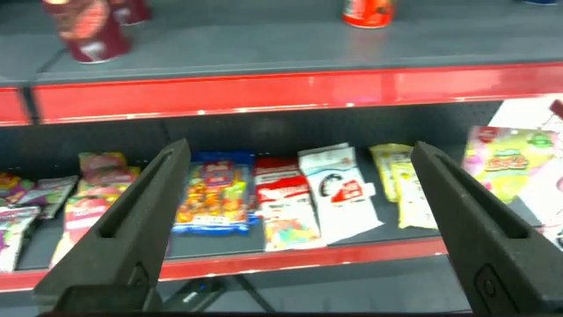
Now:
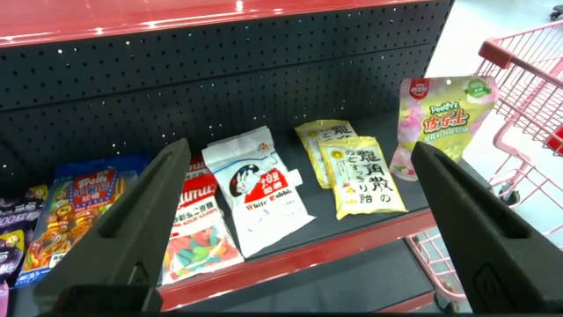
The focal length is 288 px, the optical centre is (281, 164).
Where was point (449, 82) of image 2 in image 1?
[515, 132]
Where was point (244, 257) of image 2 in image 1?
[326, 243]
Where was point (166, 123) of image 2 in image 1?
[270, 133]
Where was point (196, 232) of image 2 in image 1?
[292, 219]
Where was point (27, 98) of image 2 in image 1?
hidden
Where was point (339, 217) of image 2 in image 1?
[401, 227]
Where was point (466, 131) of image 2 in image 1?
[524, 174]
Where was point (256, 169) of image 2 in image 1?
[339, 178]
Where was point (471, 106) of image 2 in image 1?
[531, 154]
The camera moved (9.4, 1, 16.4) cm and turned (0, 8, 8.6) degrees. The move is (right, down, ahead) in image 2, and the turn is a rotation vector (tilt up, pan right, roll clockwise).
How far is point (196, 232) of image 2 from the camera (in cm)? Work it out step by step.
Match in image 1: (292, 219)
Lens distortion: small
Corrected for the turn = (292, 219) rotated by (0, -8, -8.6) degrees = (260, 220)
Shift in x = 260 - 196 = 64 px
Pixels from centre = 260 - 281 = -21 px
Depth = (focal length * move right - pixels from centre * move ahead) / shift = (288 * 9.4 - (-21) * 16.4) / 64 = (2707.2 - (-344.4)) / 64 = 3051.6 / 64 = 47.7 cm
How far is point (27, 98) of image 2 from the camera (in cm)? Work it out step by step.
Match in image 1: hidden, so can't triangulate
Estimated depth ≈ 47.3 cm
